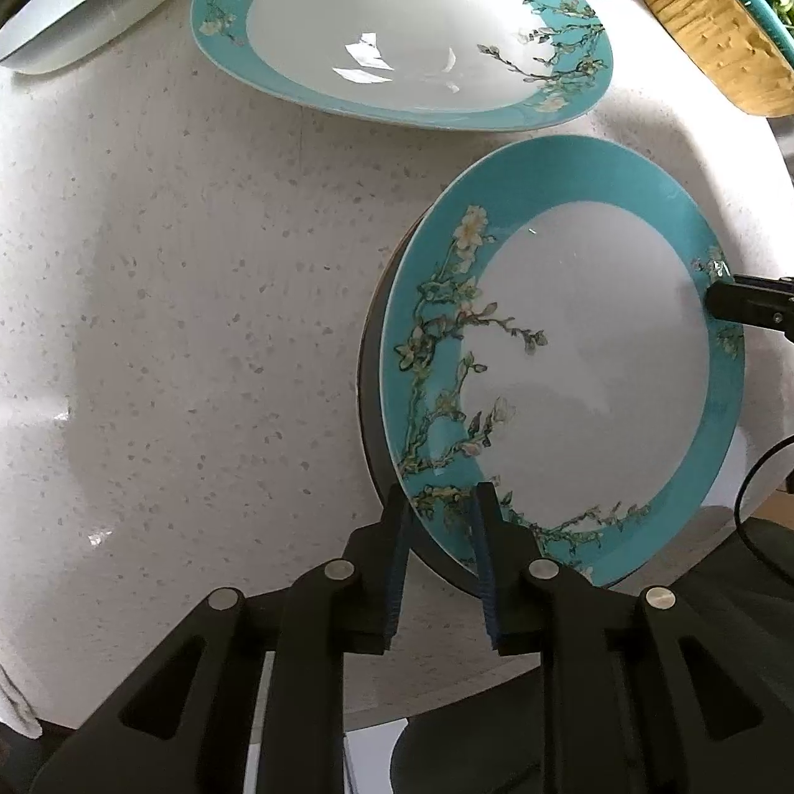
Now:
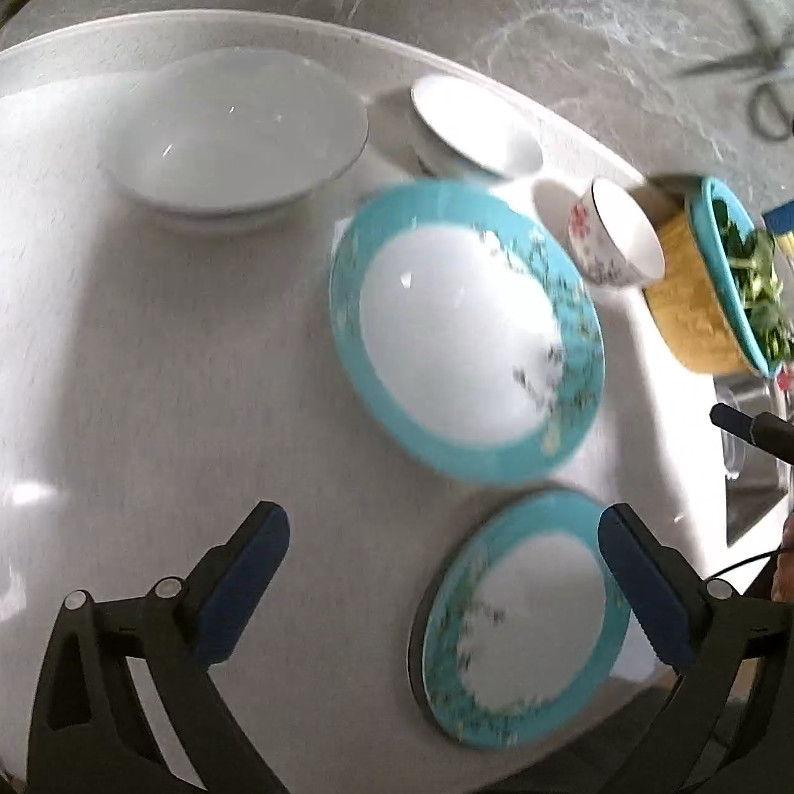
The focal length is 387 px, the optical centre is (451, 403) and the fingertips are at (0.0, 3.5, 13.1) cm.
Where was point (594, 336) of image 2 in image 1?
[586, 12]
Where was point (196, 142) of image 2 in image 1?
out of view
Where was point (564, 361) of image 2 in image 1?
[553, 40]
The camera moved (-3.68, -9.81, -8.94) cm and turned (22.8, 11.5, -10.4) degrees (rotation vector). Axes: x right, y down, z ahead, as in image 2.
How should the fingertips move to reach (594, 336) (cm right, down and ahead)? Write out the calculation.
Same point in image 1: (586, 12)
Lens distortion: too large to triangulate
Estimated depth ~ 31.4 cm
Right of the camera ~ 12.3 cm
Down from the camera ~ -5.8 cm
Offset = (right, down, depth) - fingertips = (12.3, -5.8, 31.4) - (0.0, 3.5, 13.1) = (12.3, -9.3, 18.3) cm
Would the fingertips close on that exact spot? no
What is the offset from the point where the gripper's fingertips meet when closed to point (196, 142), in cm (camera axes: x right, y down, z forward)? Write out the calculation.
Same point in image 1: out of view, so can't triangulate
Estimated depth ~ 15.8 cm
Right of the camera ~ -15.9 cm
Down from the camera ~ -16.3 cm
Offset = (right, down, depth) - fingertips = (-15.9, -16.3, 15.8) - (0.0, 3.5, 13.1) = (-15.9, -19.8, 2.7) cm
Would the fingertips close on that exact spot? no
